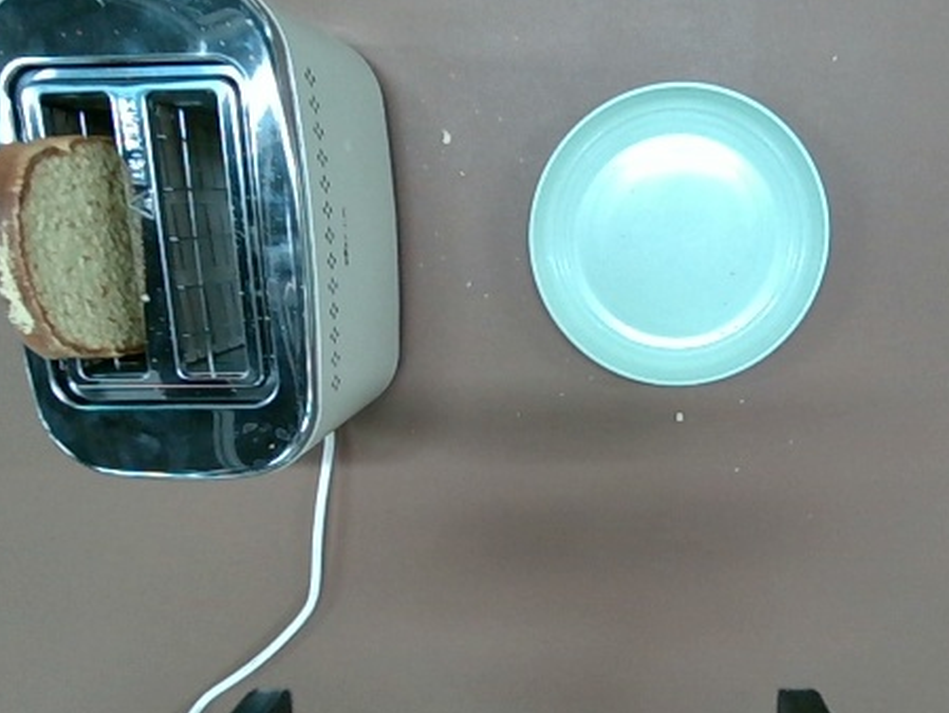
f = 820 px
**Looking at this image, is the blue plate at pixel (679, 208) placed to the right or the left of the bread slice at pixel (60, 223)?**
right

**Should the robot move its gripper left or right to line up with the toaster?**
left

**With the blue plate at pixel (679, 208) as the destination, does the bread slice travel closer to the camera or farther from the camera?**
farther

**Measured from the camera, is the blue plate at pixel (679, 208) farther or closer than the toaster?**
farther

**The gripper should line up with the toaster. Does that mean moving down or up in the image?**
up

